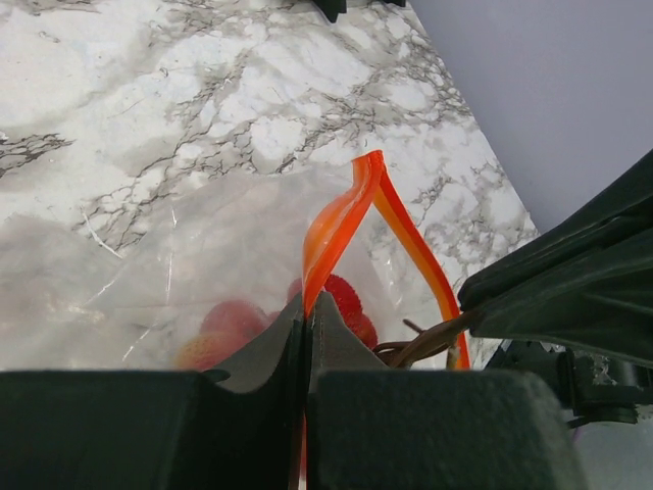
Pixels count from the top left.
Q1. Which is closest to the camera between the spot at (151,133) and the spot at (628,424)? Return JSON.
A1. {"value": "spot at (151,133)"}

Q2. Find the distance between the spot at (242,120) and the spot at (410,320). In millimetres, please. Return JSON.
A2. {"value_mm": 255}

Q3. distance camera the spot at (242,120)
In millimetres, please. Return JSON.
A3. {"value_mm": 363}

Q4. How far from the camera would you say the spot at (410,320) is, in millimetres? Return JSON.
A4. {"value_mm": 414}

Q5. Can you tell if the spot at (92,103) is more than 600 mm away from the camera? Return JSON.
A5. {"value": false}

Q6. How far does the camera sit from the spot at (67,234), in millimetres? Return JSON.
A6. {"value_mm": 254}

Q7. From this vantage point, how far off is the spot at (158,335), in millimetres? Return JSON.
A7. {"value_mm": 269}

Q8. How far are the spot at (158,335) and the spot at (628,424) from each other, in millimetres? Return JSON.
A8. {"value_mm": 422}

